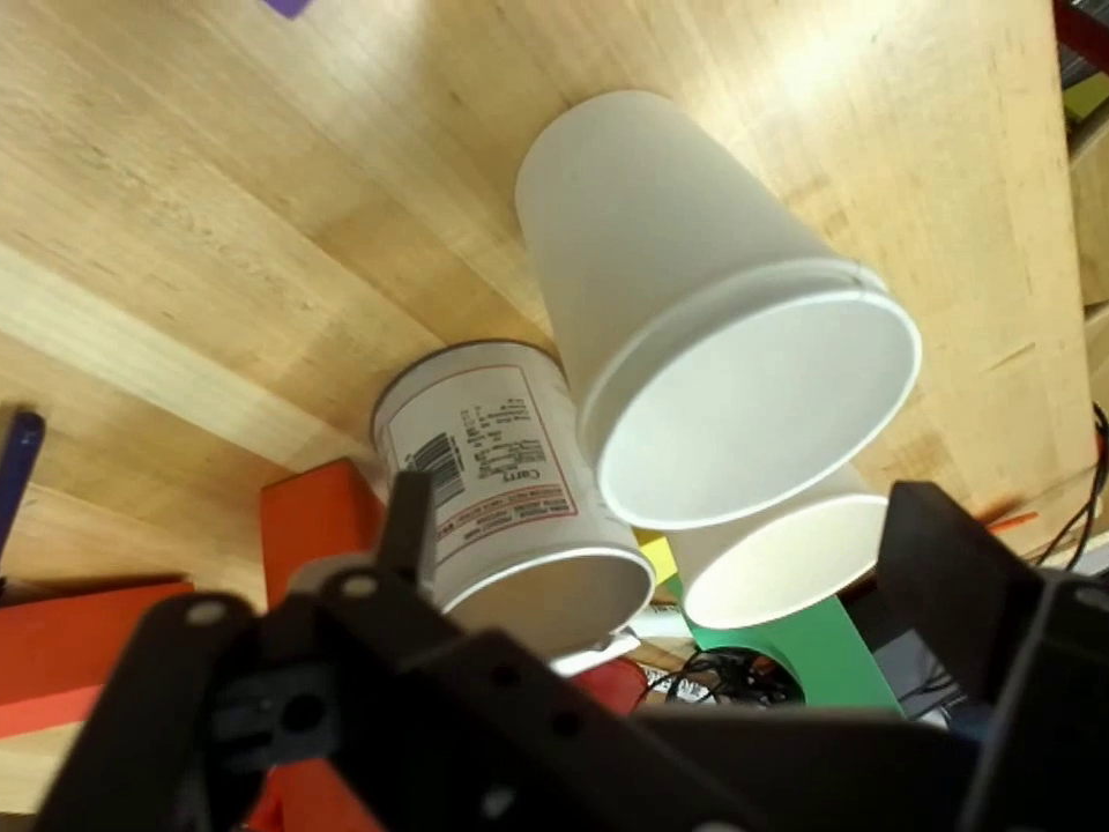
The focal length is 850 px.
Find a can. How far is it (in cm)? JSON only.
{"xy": [520, 535], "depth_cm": 24.0}
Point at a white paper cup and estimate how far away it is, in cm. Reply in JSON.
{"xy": [735, 336], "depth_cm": 17.4}
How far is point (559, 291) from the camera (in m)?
0.21
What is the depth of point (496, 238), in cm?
25.6
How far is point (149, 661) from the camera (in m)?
0.10
